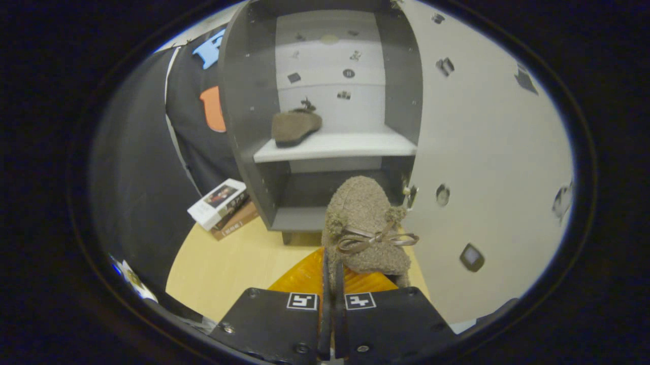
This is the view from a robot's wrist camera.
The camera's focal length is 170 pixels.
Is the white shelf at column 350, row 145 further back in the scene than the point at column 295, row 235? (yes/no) No.
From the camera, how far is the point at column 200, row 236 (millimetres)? 513 millimetres.
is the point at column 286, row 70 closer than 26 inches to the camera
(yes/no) Yes.
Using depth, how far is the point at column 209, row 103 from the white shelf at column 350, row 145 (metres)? 0.704 metres.
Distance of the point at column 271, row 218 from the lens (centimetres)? 41.0 centimetres.
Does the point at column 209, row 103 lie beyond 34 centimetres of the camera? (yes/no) Yes.
